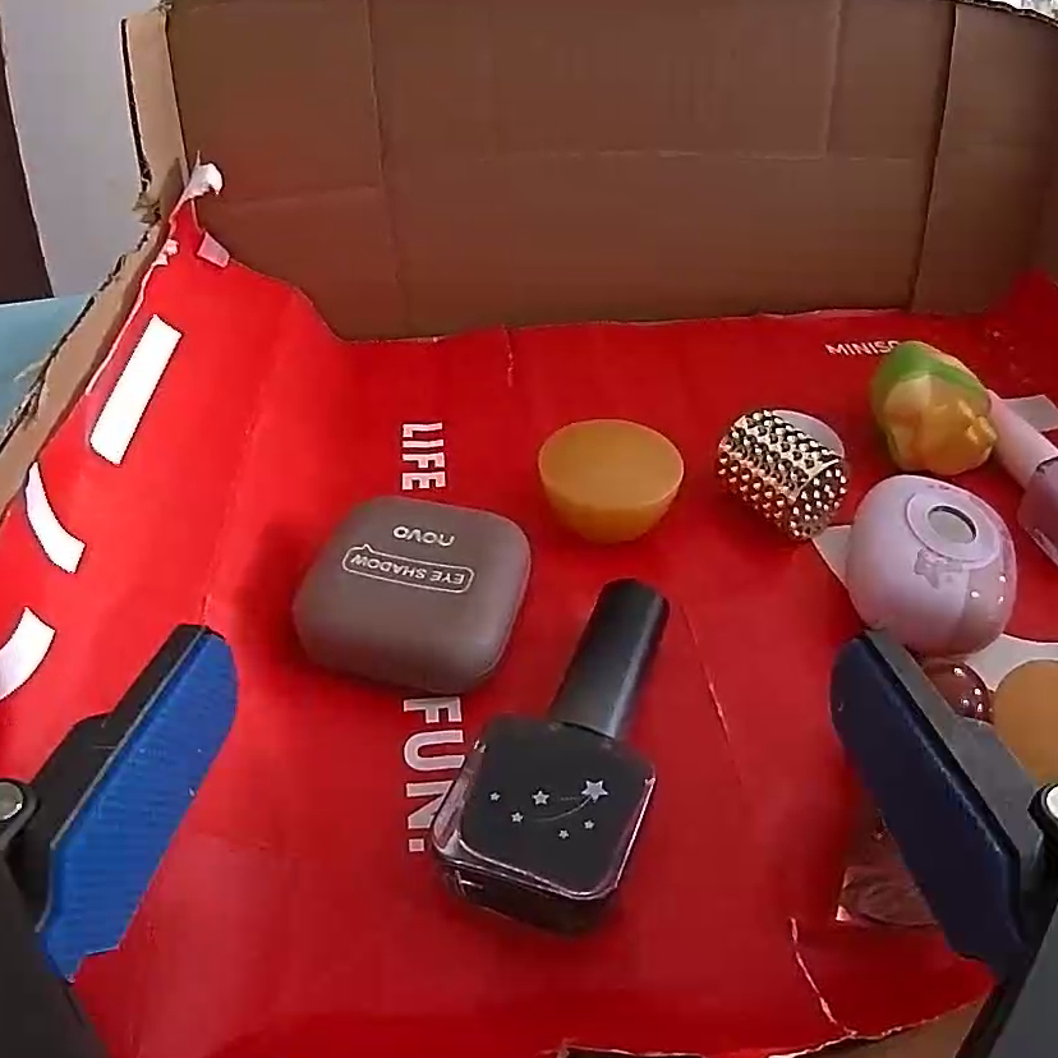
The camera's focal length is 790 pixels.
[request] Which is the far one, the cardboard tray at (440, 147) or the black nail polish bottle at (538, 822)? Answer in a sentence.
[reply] The cardboard tray is farther.
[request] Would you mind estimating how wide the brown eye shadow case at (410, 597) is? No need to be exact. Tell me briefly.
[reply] About 5 centimetres.
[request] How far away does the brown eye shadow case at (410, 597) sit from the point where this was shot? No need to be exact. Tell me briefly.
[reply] Close to 16 centimetres.
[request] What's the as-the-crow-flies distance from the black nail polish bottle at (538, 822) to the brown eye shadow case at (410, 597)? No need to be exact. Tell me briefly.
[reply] Just about 6 centimetres.
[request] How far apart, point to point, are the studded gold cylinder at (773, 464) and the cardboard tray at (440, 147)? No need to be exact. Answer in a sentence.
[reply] It comes to 15 centimetres.
